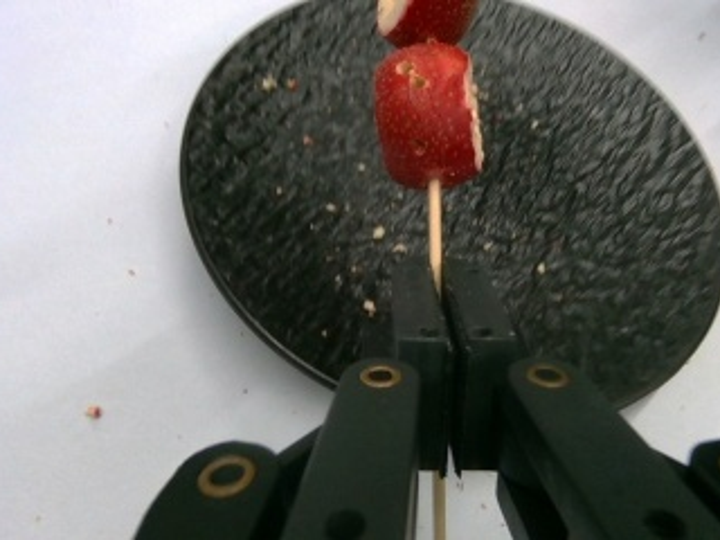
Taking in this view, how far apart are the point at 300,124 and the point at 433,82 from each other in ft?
0.371

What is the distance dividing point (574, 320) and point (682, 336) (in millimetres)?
35

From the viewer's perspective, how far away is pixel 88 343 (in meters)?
0.160

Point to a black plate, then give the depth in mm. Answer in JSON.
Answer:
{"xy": [608, 237], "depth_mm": 186}

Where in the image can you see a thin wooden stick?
[437, 232]

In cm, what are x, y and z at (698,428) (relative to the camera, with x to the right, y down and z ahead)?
(11.9, 5.6, 16.4)

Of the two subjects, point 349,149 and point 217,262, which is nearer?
point 217,262

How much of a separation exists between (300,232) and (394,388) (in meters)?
0.110

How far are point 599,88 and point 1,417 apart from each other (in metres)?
0.260

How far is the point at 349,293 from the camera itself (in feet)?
0.528

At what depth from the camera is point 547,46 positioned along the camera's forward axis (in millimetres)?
228

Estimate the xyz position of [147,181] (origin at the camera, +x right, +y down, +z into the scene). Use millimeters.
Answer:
(-81, -34, 192)

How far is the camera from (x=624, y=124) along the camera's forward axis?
21.0 cm

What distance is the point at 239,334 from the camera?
0.544 feet

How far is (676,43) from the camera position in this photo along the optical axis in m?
0.273

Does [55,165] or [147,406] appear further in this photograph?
[55,165]

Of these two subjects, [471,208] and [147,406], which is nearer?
[147,406]

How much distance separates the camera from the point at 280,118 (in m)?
0.194

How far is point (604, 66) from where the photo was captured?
0.222 metres
